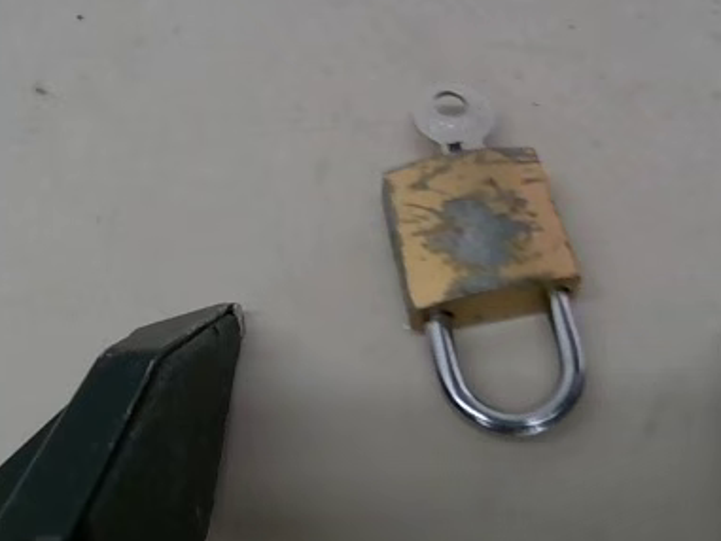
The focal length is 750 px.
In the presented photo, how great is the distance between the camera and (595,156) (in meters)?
0.113

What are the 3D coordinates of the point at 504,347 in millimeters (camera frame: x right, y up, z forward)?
(20, -10, 101)

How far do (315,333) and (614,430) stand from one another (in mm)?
42

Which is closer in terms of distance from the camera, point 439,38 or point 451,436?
point 451,436

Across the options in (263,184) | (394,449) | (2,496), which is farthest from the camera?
(263,184)

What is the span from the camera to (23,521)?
0.061 m

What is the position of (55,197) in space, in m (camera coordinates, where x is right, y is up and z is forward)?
(-0.046, 0.011, 0.118)

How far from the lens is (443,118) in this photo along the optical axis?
0.117 m

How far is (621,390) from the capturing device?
9.6 centimetres

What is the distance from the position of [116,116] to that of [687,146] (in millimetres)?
91

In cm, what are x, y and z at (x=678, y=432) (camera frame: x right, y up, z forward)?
(4.0, -2.1, 9.1)

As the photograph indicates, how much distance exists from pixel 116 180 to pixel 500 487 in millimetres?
74

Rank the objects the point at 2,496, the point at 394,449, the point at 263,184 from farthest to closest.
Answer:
1. the point at 263,184
2. the point at 394,449
3. the point at 2,496

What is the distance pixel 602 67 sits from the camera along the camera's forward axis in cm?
12.3

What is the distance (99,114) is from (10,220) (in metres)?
0.022

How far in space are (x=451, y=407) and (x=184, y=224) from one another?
0.048 meters

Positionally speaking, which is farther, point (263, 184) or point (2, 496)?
point (263, 184)

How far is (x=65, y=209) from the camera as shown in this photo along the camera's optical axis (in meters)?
0.117

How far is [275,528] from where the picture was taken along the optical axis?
0.299 ft

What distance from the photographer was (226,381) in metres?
0.098

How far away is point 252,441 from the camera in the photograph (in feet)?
0.319

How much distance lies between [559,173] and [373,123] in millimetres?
30

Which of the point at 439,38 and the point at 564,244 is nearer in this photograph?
the point at 564,244
